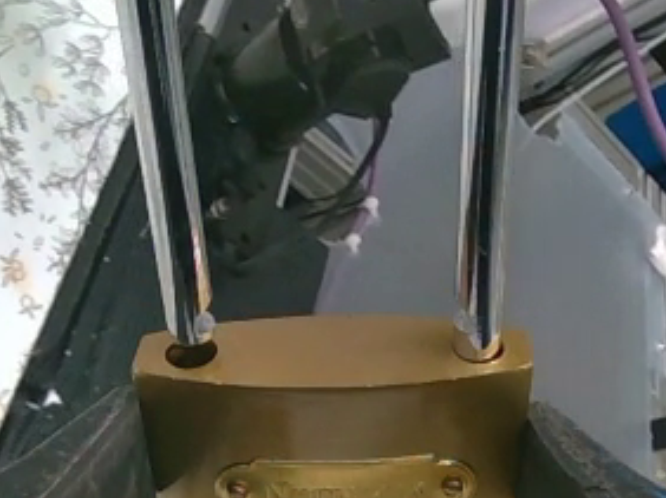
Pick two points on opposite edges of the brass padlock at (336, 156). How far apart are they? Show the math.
Physical span ≈ 4.5 cm
Edge pixels: (140, 159), (506, 155)
Apparent span = sqrt((506 - 140)^2 + (159 - 155)^2) = 366 px
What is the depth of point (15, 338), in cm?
39.0
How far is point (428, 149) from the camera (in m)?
0.679
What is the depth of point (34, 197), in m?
0.421
